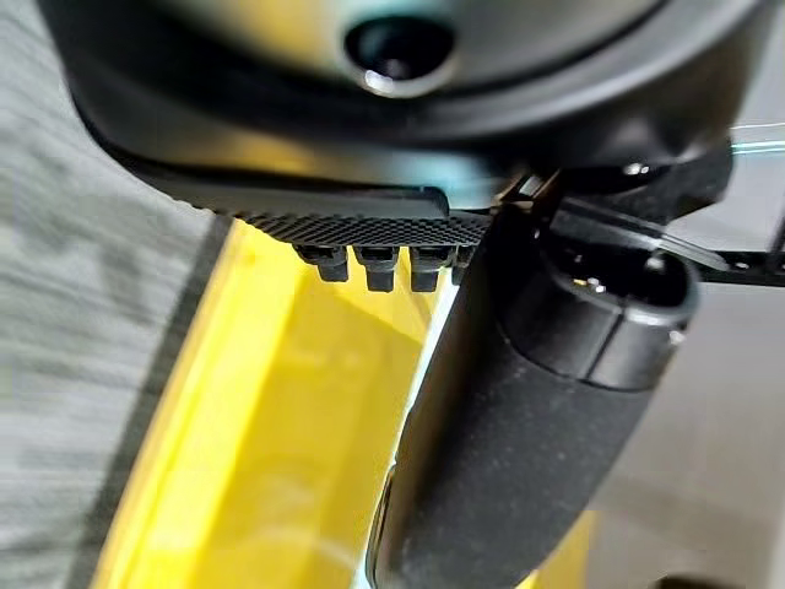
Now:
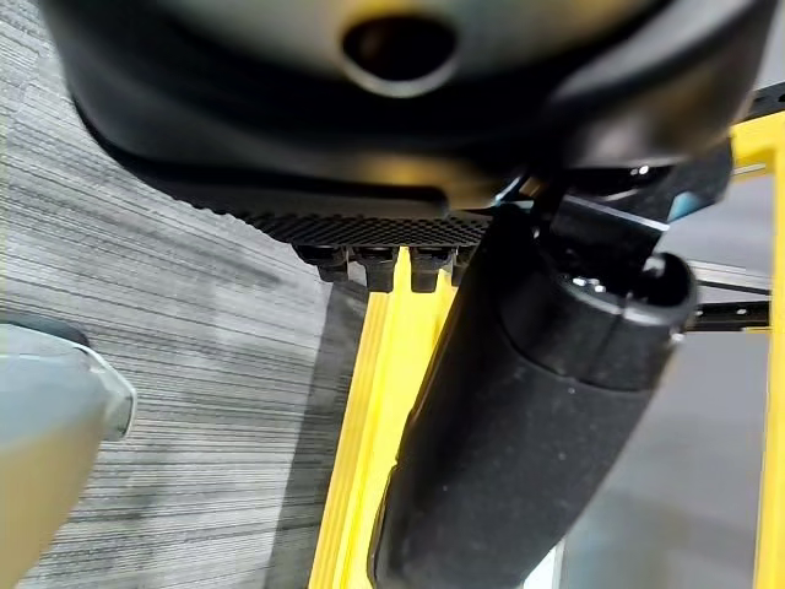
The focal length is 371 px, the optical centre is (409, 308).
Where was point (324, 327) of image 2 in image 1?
hidden
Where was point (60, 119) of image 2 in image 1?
out of view
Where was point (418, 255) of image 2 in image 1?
on the gripper
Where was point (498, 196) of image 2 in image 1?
on the gripper
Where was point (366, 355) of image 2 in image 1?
hidden
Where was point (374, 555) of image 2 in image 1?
on the gripper
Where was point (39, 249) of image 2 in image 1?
out of view
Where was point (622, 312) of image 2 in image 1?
on the gripper
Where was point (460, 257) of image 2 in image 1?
on the gripper
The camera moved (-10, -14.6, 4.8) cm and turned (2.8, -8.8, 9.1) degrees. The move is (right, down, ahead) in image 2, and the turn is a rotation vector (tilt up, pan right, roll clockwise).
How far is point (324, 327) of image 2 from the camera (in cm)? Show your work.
Same point in image 1: hidden, so can't triangulate
Estimated depth ≈ 62.1 cm
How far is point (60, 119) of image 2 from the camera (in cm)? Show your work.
Same point in image 1: out of view, so can't triangulate
Estimated depth ≈ 42.9 cm
